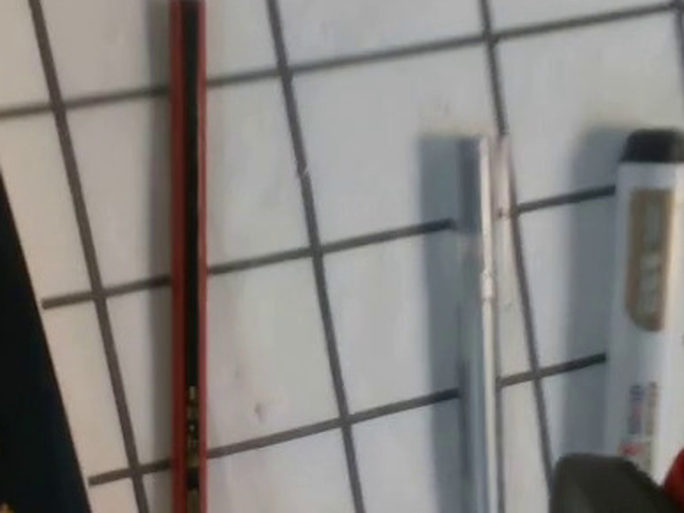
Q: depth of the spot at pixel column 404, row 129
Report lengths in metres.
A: Maybe 0.234 metres.
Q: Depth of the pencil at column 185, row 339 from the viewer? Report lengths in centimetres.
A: Approximately 22.2 centimetres.
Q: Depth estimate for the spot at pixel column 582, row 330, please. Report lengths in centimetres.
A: Approximately 25.2 centimetres.
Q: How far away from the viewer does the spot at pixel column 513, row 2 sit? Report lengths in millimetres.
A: The depth is 240 millimetres.
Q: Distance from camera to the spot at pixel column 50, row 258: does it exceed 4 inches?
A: Yes
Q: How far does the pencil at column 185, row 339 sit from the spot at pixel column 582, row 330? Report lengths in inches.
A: roughly 3.7 inches
